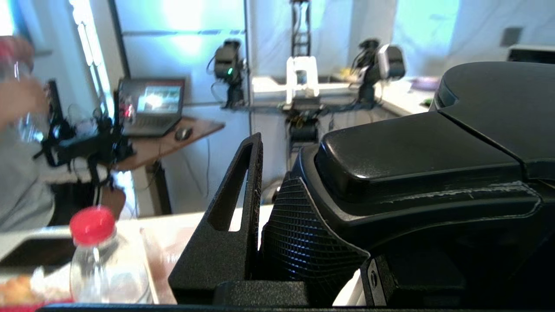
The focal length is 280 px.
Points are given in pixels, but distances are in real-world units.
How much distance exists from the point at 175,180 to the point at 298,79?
3.147 ft

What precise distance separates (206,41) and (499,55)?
1.46 metres

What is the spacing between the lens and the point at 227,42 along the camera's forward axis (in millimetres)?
1339

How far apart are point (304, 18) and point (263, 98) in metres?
0.48

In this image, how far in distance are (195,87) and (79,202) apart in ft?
2.65

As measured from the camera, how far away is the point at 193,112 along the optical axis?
5.257ft

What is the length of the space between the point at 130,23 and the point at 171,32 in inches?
7.54

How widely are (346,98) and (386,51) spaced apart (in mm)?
365

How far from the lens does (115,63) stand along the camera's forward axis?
1.44 meters

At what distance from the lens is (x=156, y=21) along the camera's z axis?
1383 mm

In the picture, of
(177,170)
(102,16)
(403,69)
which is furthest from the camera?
(177,170)

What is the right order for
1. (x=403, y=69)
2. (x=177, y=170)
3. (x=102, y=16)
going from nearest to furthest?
(x=403, y=69)
(x=102, y=16)
(x=177, y=170)

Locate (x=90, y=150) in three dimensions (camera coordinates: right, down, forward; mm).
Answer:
(-623, -35, 932)

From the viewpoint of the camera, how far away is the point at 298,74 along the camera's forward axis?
1.38m

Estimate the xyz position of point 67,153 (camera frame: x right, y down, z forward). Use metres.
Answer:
(-0.645, -0.021, 0.861)

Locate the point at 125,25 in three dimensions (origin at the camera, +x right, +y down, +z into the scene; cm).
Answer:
(-74.8, -66.1, 137.1)

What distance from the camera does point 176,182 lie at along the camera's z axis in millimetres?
1737

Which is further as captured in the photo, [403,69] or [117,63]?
[117,63]

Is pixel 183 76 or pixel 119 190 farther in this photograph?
pixel 183 76

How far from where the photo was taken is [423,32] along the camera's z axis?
1.58 metres

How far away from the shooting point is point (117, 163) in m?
1.01

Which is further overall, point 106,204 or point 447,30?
point 447,30

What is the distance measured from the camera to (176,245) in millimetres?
328
